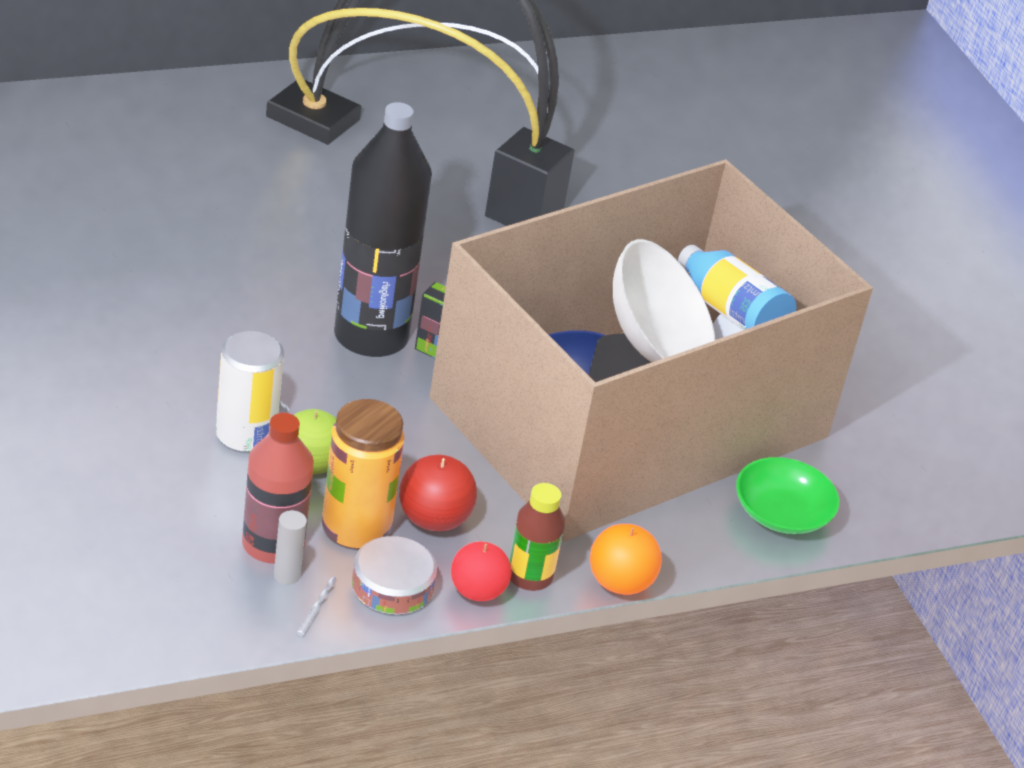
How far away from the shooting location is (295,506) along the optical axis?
233.3cm

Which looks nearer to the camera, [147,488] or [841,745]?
[147,488]

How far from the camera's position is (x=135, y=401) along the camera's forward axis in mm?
2537

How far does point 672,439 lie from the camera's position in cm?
246.2

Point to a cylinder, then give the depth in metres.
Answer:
(289,547), 2.323 metres

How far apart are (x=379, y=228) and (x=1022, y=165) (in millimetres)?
1045

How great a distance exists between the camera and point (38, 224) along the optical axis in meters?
2.751

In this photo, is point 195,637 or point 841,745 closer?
point 195,637

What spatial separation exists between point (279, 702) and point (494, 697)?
31.9 cm

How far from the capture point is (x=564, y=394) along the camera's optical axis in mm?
2368

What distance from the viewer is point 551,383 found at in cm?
238.3

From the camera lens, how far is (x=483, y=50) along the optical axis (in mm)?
2704

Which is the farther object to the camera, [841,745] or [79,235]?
[841,745]

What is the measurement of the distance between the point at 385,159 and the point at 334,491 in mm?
377

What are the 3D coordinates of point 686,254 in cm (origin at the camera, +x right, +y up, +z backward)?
(19.8, 14.7, -261.9)

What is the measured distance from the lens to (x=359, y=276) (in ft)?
8.468

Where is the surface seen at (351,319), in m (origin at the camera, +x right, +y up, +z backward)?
(-0.182, 0.073, -2.624)

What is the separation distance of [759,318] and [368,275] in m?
0.436
